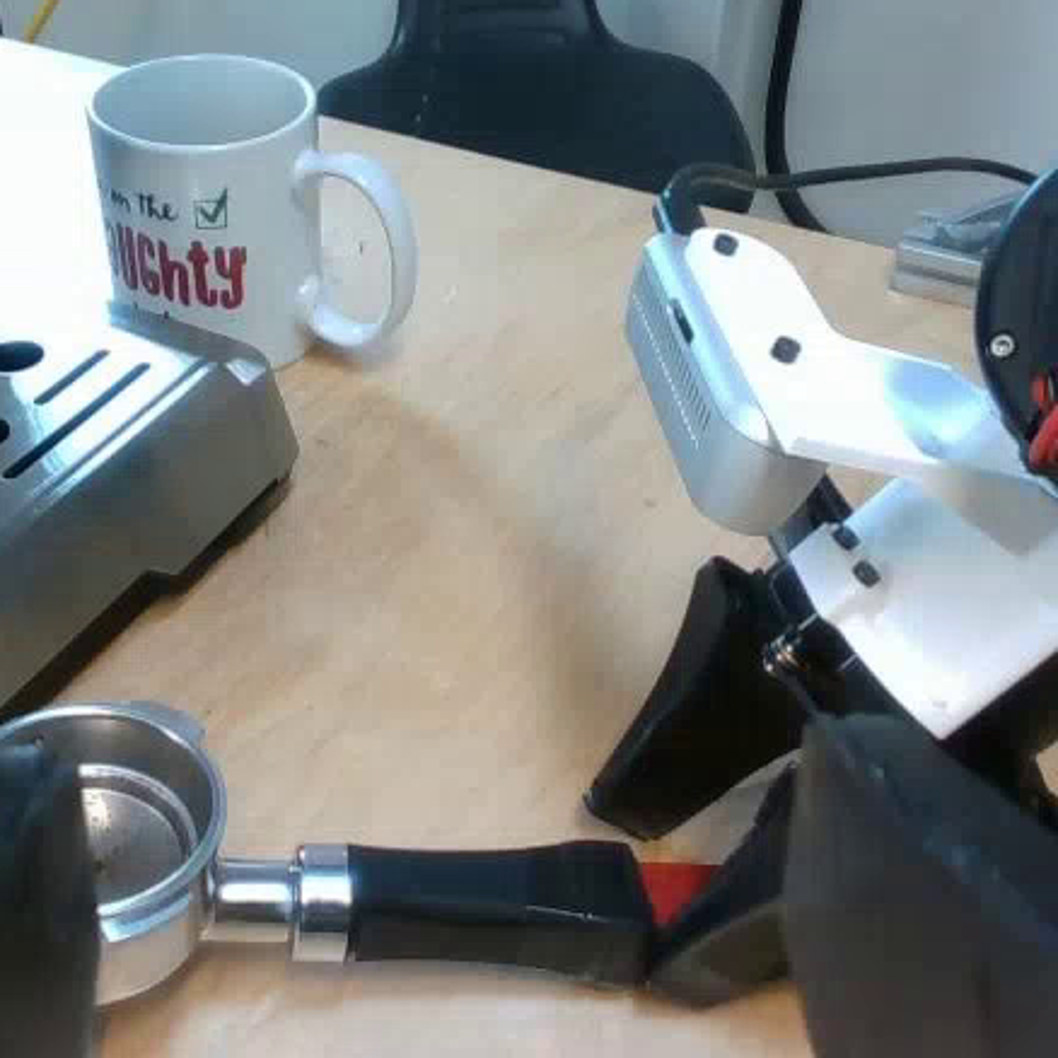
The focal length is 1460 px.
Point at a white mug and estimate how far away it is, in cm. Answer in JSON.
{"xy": [225, 199], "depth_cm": 50.2}
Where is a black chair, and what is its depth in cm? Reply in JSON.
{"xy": [515, 20], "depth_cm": 119.3}
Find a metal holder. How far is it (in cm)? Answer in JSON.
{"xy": [129, 827], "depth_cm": 33.1}
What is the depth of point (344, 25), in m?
1.542
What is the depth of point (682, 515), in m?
0.489
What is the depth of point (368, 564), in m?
0.469
